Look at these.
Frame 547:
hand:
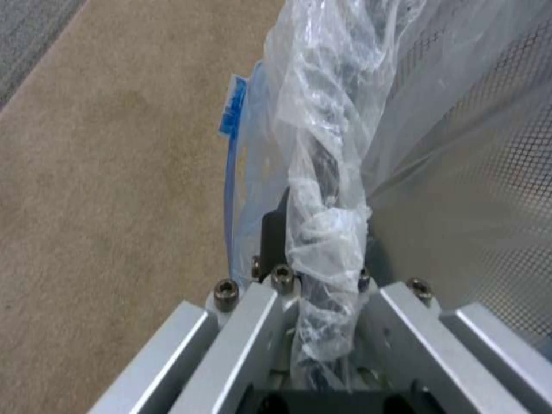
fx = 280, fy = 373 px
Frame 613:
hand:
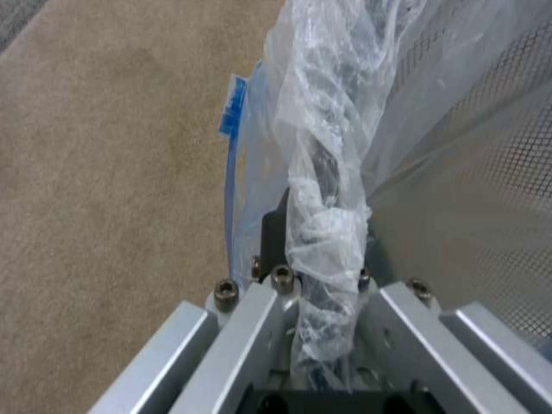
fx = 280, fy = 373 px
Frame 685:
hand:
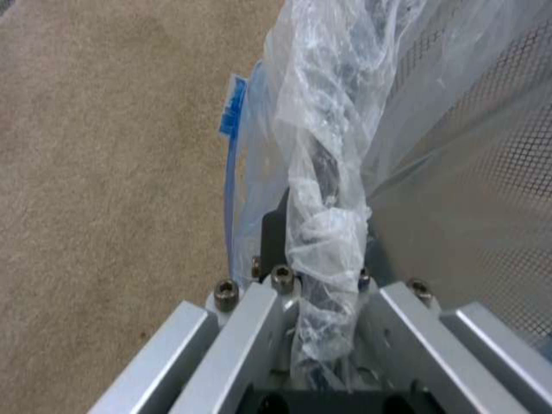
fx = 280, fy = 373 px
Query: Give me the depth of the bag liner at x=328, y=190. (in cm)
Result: 10.4
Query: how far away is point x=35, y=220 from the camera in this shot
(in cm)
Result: 34.8
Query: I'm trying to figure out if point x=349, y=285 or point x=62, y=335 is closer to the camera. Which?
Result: point x=349, y=285
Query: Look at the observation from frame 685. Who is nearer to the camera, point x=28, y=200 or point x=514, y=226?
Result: point x=514, y=226
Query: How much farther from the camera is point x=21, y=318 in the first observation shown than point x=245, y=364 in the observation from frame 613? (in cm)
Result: 31.4
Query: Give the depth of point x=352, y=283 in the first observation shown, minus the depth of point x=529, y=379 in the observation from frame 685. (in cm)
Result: 3.3
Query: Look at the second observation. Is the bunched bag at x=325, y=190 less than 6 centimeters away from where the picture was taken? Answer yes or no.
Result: No
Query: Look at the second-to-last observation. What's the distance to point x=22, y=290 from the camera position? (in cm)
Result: 35.0
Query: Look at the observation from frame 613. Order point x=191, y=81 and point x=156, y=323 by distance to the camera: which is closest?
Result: point x=156, y=323
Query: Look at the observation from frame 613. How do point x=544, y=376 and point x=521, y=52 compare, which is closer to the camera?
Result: point x=544, y=376
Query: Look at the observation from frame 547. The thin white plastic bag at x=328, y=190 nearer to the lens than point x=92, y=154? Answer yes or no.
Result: Yes
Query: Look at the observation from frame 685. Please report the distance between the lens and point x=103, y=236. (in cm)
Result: 35.5
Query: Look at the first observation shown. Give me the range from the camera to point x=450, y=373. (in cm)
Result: 6.3
